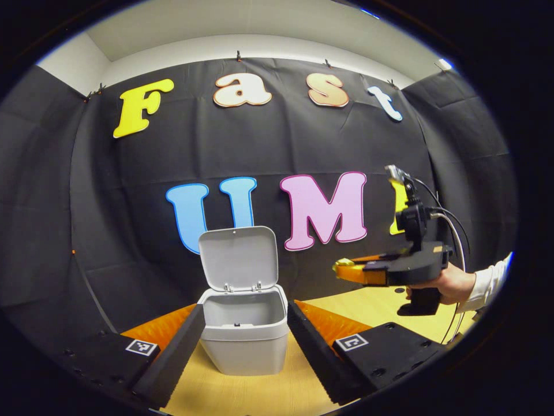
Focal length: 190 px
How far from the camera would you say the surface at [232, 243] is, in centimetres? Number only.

44.3

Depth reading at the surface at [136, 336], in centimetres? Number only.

6.0

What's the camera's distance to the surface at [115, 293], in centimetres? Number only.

48.3

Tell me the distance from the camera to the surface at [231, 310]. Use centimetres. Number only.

47.1

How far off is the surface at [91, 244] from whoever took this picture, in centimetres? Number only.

43.9

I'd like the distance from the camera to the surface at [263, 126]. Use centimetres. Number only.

64.7

